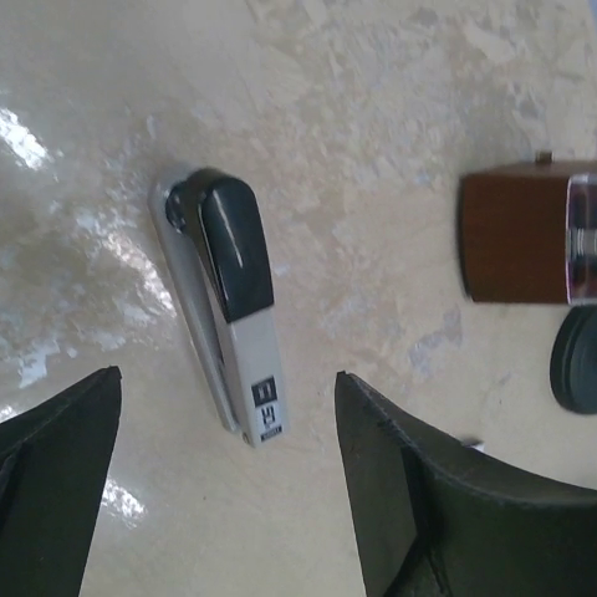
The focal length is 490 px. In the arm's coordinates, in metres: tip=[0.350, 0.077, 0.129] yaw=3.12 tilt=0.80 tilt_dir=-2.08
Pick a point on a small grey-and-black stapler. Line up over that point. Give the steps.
Small grey-and-black stapler: pixel (228, 312)
Where the gripper would land: (138, 318)
Error right in the image: about 0.028 m
Error up in the image: about 0.010 m
Image right, in the arm's axes = (cos(yaw), sin(yaw)) = (cos(3.12), sin(3.12)) = (-1.000, 0.022)
Image up, in the arm's axes = (-sin(yaw), cos(yaw)) = (-0.022, -1.000)
Move = error right * image right + error up * image up = 0.028 * (-1.000, 0.022) + 0.010 * (-0.022, -1.000) = (-0.028, -0.009) m
Goal = tip + move = (0.350, 0.077) + (-0.028, -0.009) = (0.322, 0.068) m
Distance to move = sqrt((-0.028)^2 + (-0.009)^2) = 0.029 m
Already lined up (within 0.02 m)? 0.029 >= 0.02, so no
